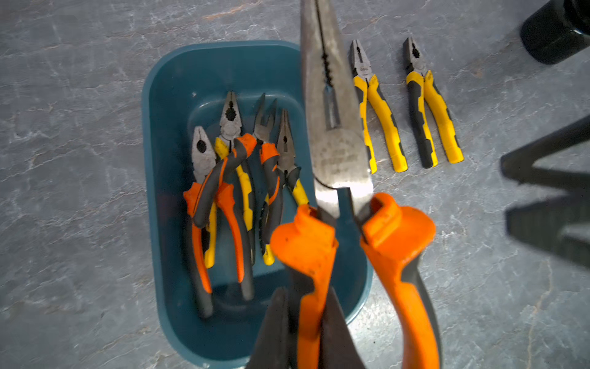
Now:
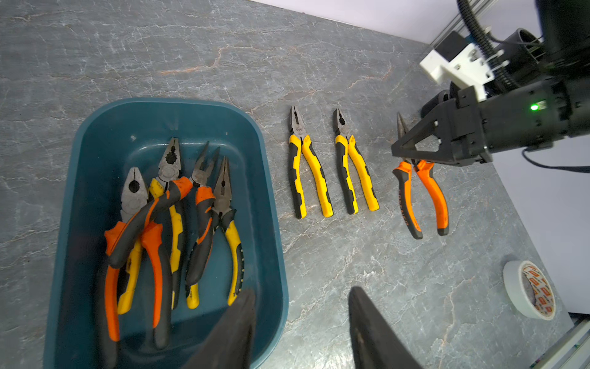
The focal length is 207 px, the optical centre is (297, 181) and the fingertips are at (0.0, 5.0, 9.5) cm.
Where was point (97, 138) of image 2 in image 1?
[161, 97]
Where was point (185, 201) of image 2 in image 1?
[249, 160]
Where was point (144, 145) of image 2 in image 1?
[203, 102]
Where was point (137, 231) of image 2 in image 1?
[213, 191]
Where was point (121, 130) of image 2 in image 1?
[180, 87]
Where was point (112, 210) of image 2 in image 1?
[185, 172]
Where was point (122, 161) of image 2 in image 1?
[186, 121]
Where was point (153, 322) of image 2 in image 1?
[238, 277]
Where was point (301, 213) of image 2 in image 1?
[371, 168]
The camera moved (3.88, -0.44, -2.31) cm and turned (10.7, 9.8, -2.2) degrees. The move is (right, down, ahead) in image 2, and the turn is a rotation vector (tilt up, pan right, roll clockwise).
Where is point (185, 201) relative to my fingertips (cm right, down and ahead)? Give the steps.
Match in image 1: (249, 160)
Lens distortion: small
Corrected for the turn = (249, 160) rotated by (-10.7, -9.8, 2.2) degrees = (210, 196)
Disparity in x = 210 - 185 = 25 px
Pixels from centre = 210 - 297 = -87 px
Depth = (focal length * move right - pixels from centre * move ahead) / disparity = (207 * 3.88 - (-87) * (-2.31)) / 25 = (803.16 - 200.97) / 25 = 602.19 / 25 = 24.1 cm
Right of the camera ~ -13.1 cm
Down from the camera ~ 2.1 cm
Offset = (right, down, depth) - fingertips = (-13.1, 2.1, 24.1) - (0.0, 5.0, 9.5) = (-13.1, -2.9, 14.6) cm
Between the fingers? no
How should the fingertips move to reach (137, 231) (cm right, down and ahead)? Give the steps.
Match in image 1: (213, 191)
Lens distortion: small
Corrected for the turn = (213, 191) rotated by (-10.7, -9.8, 2.2) degrees = (164, 229)
Disparity in x = 164 - 137 = 27 px
Pixels from centre = 164 - 297 = -133 px
Depth = (focal length * move right - pixels from centre * move ahead) / disparity = (207 * 3.88 - (-133) * (-2.31)) / 27 = (803.16 - 307.23) / 27 = 495.93 / 27 = 18.4 cm
Right of the camera ~ -14.3 cm
Down from the camera ~ 4.1 cm
Offset = (right, down, depth) - fingertips = (-14.3, 4.1, 18.4) - (0.0, 5.0, 9.5) = (-14.3, -0.9, 8.9) cm
Between the fingers? no
